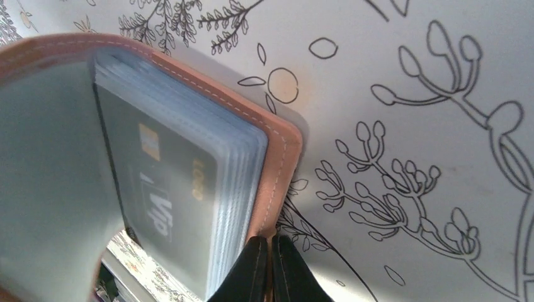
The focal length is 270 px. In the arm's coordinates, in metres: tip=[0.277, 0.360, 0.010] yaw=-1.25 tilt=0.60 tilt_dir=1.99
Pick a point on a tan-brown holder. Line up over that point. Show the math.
Tan-brown holder: at (22, 53)
Going straight down, the gripper lands at: (277, 244)
Error right in the image: about -0.060 m
Error up in the image: about 0.066 m
Image right, in the arm's axes = (cos(yaw), sin(yaw)) = (cos(-1.25), sin(-1.25)) = (0.315, -0.949)
Image up, in the arm's axes = (-sin(yaw), cos(yaw)) = (0.949, 0.315)
Move = error right * image right + error up * image up = -0.060 * (0.315, -0.949) + 0.066 * (0.949, 0.315) = (0.044, 0.078) m
Target = tip + move = (0.277, 0.360) + (0.044, 0.078) = (0.321, 0.438) m
Length of the move = sqrt(0.044^2 + 0.078^2) = 0.090 m
Lined up before the move (within 0.02 m)? 0.090 >= 0.02, so no
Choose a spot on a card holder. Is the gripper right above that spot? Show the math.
Card holder: at (62, 213)
Going straight down, the gripper lands at: (277, 244)
Error right in the image: about -0.069 m
Error up in the image: about 0.010 m
Image right, in the arm's axes = (cos(yaw), sin(yaw)) = (cos(-1.25), sin(-1.25)) = (0.315, -0.949)
Image up, in the arm's axes = (-sin(yaw), cos(yaw)) = (0.949, 0.315)
Move = error right * image right + error up * image up = -0.069 * (0.315, -0.949) + 0.010 * (0.949, 0.315) = (-0.012, 0.069) m
Target = tip + move = (0.277, 0.360) + (-0.012, 0.069) = (0.265, 0.429) m
Length of the move = sqrt((-0.012)^2 + 0.069^2) = 0.070 m
Lined up (within 0.02 m)? 0.070 >= 0.02, so no
